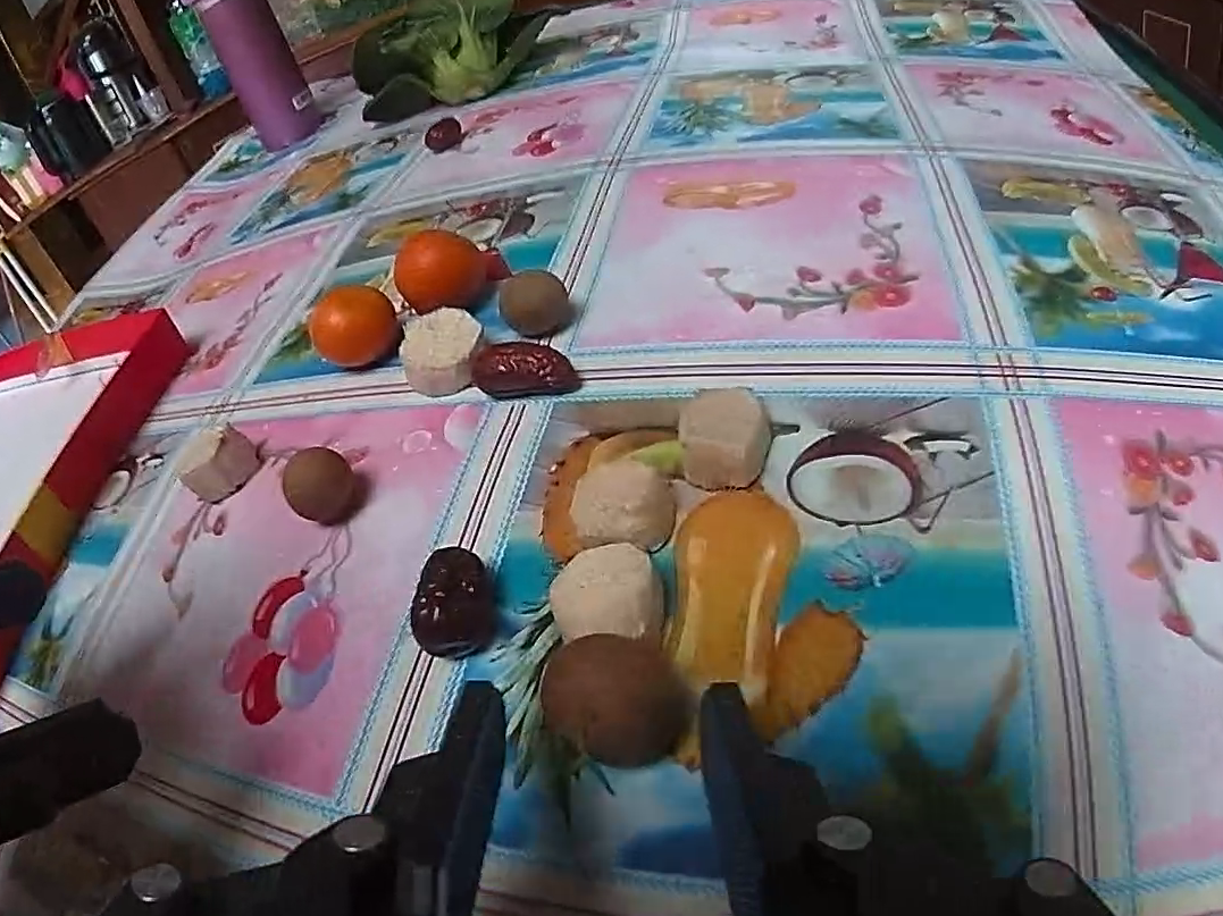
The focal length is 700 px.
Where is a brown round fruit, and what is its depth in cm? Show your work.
Position in the image: (612, 696)
Edges: (602, 763), (629, 639)
Size in the image = sqrt((629 - 602)^2 + (763 - 639)^2) = 127 px
Actual size ≈ 2.4 cm
Distance from the camera = focal length * actual size / size in the image = 700 * 2.4 / 127 = 13.2 cm
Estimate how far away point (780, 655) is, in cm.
14.0
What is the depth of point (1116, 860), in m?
0.093
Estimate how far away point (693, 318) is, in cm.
21.5
